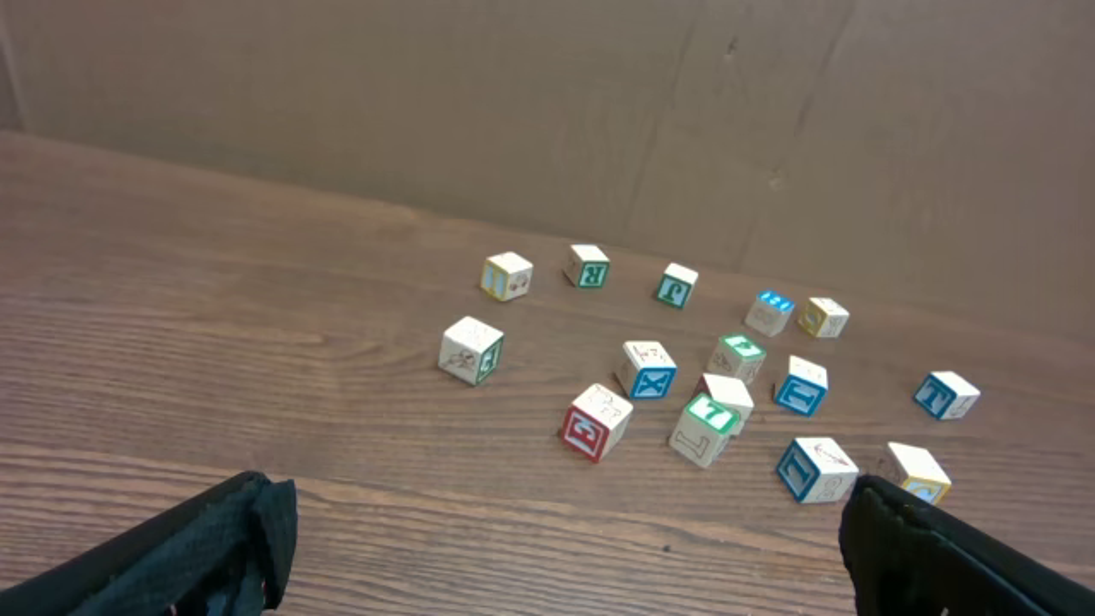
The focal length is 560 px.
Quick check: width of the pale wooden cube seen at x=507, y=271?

4.0cm

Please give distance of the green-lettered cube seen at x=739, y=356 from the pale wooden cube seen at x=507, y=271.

19.6cm

